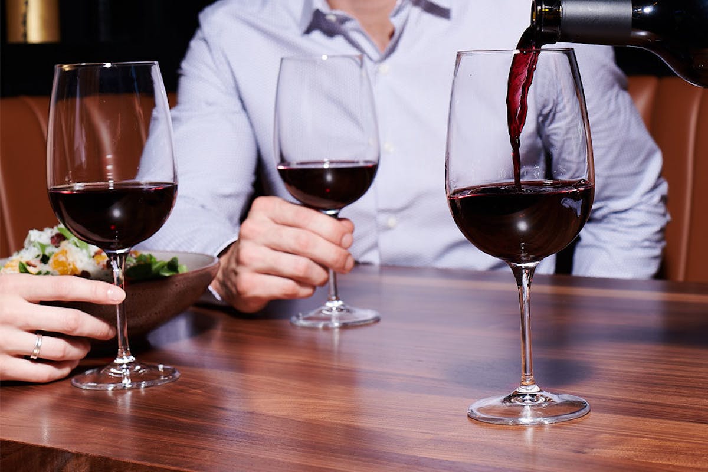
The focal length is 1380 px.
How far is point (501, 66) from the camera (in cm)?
82.2
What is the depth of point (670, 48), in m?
0.931
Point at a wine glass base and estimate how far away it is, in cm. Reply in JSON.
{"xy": [528, 409], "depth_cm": 85.0}
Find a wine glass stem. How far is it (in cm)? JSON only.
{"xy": [526, 323], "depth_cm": 85.2}
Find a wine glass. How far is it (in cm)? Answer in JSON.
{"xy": [519, 187], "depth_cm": 83.8}
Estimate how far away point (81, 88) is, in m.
0.961
